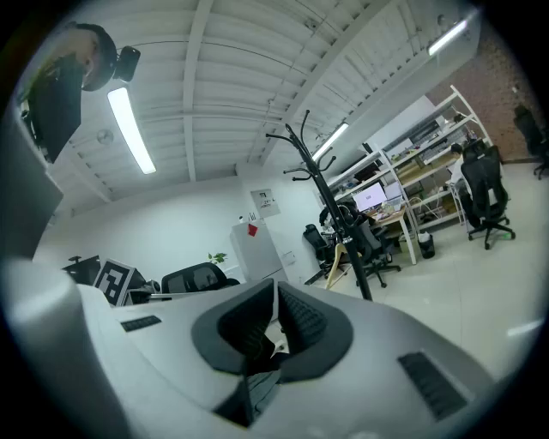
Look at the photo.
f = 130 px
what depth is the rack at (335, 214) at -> Looks like 612 millimeters.
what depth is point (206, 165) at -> Looks like 2184 millimeters.
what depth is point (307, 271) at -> Looks like 2383 millimeters.
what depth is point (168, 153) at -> Looks like 1498 millimeters.
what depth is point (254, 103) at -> Looks like 1428 millimeters.
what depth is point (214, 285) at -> Looks like 630 millimeters.
